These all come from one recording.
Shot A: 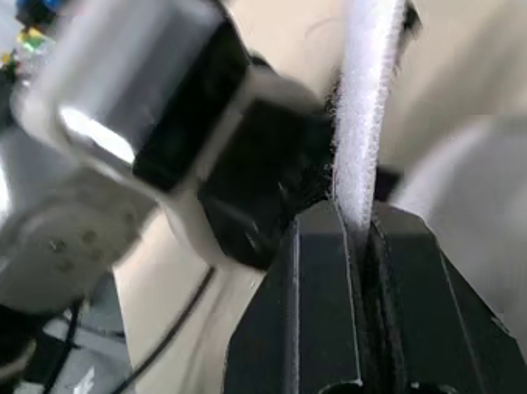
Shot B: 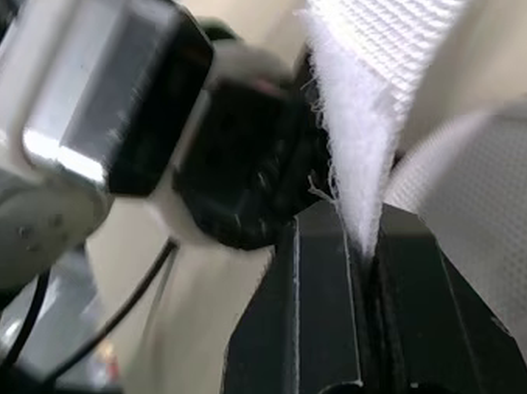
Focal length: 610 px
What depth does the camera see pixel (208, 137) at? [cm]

Maybe 16.3 centimetres.

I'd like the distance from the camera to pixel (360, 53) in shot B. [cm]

About 7.8 centimetres.

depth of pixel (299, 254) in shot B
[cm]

Maybe 7.2 centimetres.

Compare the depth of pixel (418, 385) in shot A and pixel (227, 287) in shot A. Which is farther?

Pixel (227, 287) in shot A, by depth.

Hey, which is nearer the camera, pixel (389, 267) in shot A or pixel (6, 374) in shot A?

Pixel (389, 267) in shot A, by the look of it.

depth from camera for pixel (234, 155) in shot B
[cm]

Maybe 16.4 centimetres.

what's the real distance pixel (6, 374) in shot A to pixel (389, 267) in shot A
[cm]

About 25.7 centimetres, straight-line.

